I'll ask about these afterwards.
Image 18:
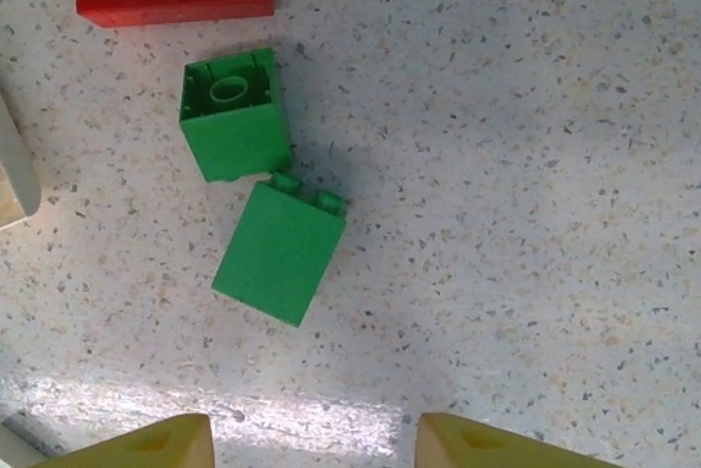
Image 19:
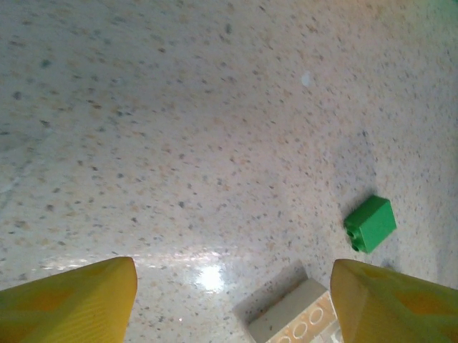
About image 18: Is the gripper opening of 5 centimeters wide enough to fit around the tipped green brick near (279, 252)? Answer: yes
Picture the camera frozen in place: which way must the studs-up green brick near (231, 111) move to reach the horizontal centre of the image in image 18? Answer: right
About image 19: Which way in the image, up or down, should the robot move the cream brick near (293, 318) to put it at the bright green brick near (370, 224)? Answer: up
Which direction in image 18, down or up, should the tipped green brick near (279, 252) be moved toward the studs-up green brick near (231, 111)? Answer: up
